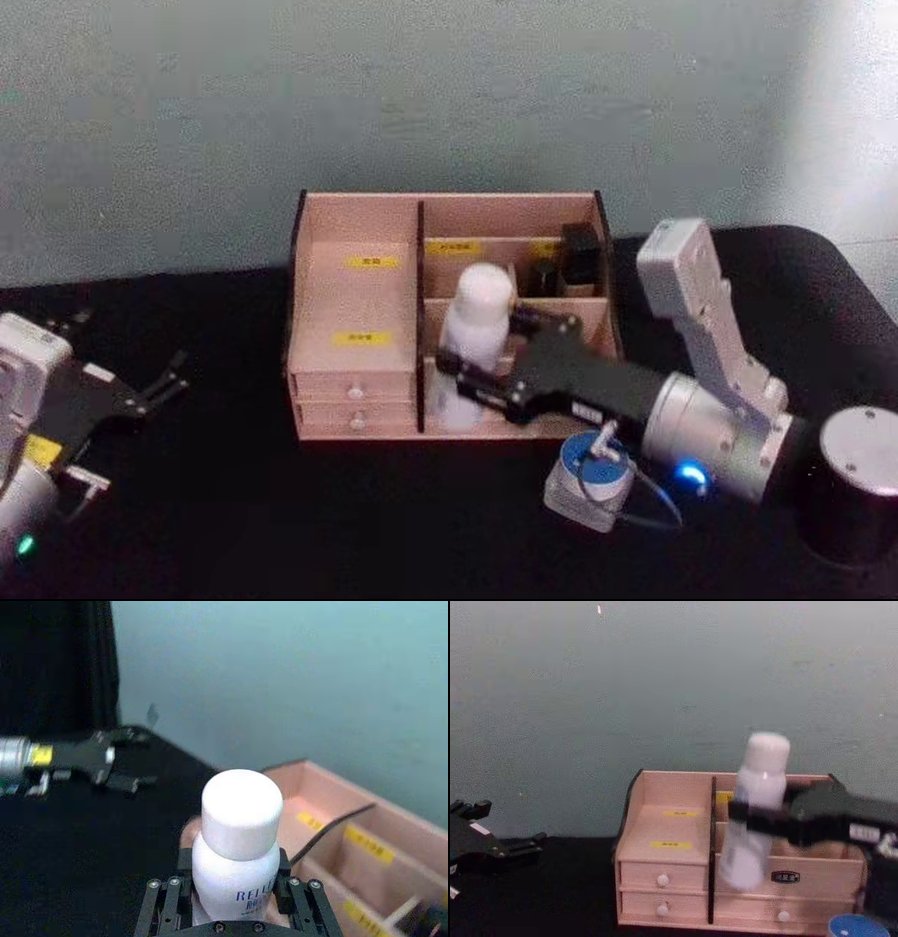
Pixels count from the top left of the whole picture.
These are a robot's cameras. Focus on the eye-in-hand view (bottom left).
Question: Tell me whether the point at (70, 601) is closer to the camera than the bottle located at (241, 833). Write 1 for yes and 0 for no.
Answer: 0

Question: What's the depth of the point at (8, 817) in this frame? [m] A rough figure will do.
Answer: 0.46 m

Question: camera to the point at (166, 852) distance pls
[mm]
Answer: 428 mm

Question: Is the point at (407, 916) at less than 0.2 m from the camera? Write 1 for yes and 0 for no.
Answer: 0

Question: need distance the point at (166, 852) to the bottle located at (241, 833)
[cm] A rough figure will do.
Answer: 34 cm

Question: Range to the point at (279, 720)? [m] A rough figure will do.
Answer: 0.52 m

